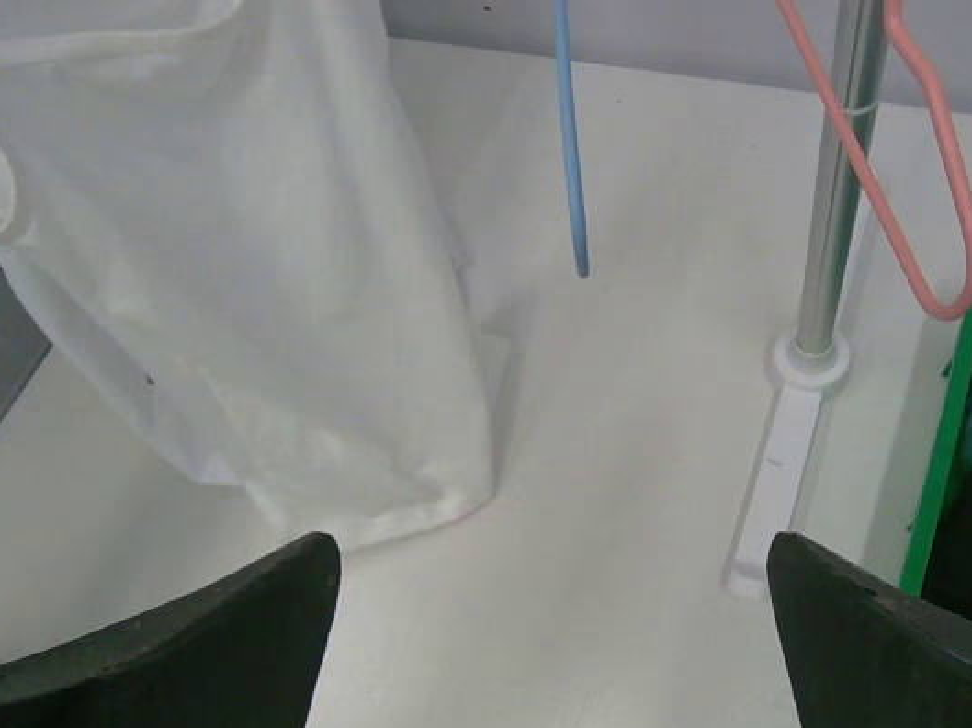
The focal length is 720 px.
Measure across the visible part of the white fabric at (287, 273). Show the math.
Real span: about 26.3 cm
Opposite edges: (8, 273), (452, 273)
Apparent span = 452 - 8 = 444 px
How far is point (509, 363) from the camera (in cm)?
59.6
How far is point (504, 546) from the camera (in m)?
0.54
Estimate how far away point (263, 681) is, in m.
0.11
